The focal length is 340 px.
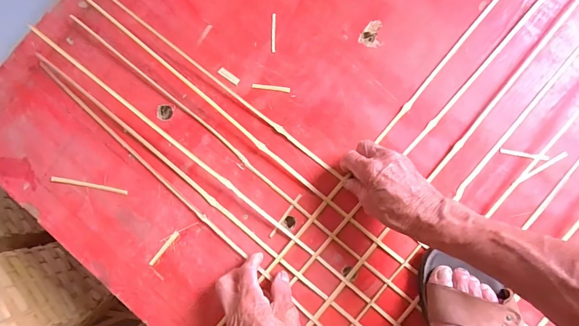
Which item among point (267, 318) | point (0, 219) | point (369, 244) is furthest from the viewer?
point (0, 219)

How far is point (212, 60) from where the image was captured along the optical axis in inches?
18.32

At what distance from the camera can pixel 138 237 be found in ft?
1.492

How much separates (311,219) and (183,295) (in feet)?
0.640

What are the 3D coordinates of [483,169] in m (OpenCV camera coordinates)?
(0.249, 0.008, 0.435)

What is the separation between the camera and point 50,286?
26.90 inches

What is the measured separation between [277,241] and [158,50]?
0.996ft

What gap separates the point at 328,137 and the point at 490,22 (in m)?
0.264

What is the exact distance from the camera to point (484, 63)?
1.464ft

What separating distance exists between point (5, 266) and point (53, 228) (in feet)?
0.960

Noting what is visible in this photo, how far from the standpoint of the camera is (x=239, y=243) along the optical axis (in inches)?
17.39

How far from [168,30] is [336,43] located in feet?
0.762

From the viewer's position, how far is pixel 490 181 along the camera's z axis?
432 mm

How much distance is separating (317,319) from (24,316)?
1.758 feet

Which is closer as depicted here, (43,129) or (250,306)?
(250,306)

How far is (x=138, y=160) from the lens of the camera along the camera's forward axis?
45.9 centimetres

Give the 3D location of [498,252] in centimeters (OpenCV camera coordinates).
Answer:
(17.9, 7.7, 28.8)

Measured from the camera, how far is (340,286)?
43.0 centimetres

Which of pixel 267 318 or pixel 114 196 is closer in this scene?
pixel 267 318

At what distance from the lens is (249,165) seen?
0.450 m

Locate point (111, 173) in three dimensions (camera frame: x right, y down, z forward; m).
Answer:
(-0.244, 0.014, 0.464)

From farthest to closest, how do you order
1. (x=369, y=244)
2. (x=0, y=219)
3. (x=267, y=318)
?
(x=0, y=219), (x=369, y=244), (x=267, y=318)

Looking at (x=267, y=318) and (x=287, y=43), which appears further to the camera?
(x=287, y=43)
